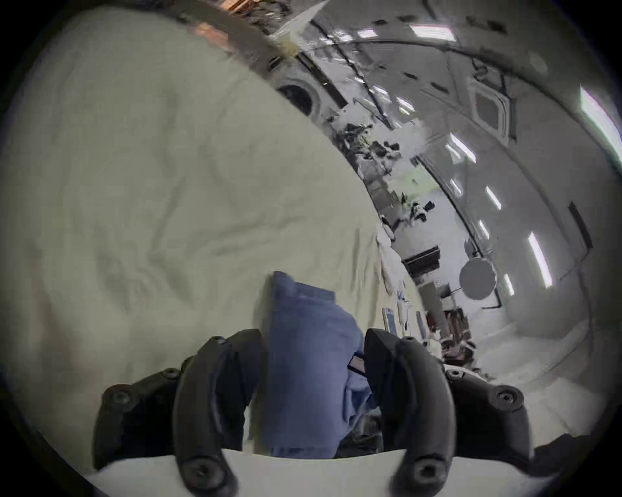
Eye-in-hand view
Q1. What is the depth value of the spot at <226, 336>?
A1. 0.140 meters

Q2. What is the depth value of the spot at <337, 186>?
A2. 0.631 meters

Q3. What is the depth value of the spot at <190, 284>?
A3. 0.131 meters

